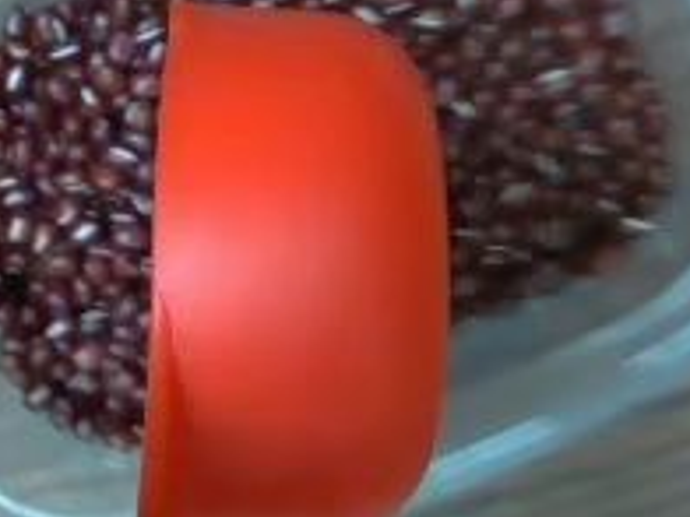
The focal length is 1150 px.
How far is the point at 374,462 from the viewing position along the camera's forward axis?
0.106 meters

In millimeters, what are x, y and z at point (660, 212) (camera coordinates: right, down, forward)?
(54, -8, 211)

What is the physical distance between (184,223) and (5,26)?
0.131m

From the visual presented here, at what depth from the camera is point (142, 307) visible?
223mm

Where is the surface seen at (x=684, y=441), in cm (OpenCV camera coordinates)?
(6.8, 3.7, 24.6)

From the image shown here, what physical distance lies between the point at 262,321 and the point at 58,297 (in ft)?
0.432

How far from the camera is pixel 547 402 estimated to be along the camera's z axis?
17.8 cm

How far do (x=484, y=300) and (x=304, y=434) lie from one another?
0.120 meters

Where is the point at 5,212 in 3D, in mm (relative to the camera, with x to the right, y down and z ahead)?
(-67, -9, 218)

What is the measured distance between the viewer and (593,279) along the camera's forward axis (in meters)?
0.213

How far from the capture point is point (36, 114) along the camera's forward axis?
8.53 inches

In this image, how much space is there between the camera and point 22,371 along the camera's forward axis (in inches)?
8.71

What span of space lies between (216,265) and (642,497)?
17.1 cm

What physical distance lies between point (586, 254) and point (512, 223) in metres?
0.014

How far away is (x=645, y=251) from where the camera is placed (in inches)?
8.31

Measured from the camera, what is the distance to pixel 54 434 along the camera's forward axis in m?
0.233

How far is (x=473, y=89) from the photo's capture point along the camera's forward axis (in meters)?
0.213
